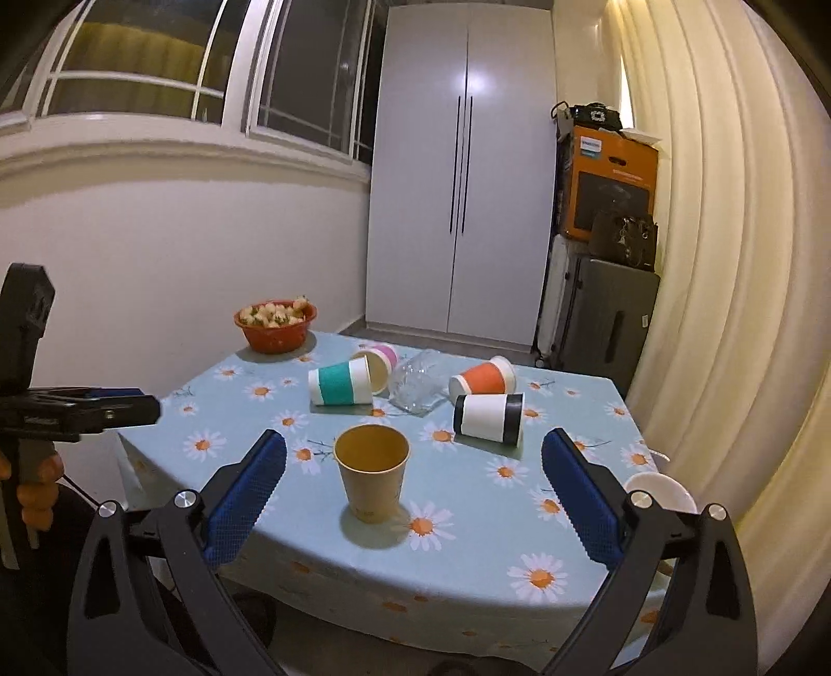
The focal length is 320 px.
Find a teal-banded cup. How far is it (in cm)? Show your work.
Position in the image: (344, 384)
Edge pixels: (336, 364), (343, 405)
Apparent span = √((343 - 336)² + (405 - 364)²) = 42 px
Actual span ≈ 6.2 cm
Depth = focal length · actual span / apparent span = 320 · 6.2 / 42 = 47.2 cm
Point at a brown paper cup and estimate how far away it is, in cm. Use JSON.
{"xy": [370, 454], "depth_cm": 30.5}
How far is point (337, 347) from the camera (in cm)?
68.3
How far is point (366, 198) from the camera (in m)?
1.735
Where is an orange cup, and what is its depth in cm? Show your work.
Position in the image: (494, 376)
Edge pixels: (448, 383), (515, 372)
Apparent span = √((515 - 448)² + (383 - 372)²) = 68 px
Actual span ≈ 10.7 cm
Depth = focal length · actual span / apparent span = 320 · 10.7 / 68 = 50.4 cm
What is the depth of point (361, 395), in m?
0.458
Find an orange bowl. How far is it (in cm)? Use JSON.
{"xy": [284, 339], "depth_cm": 60.7}
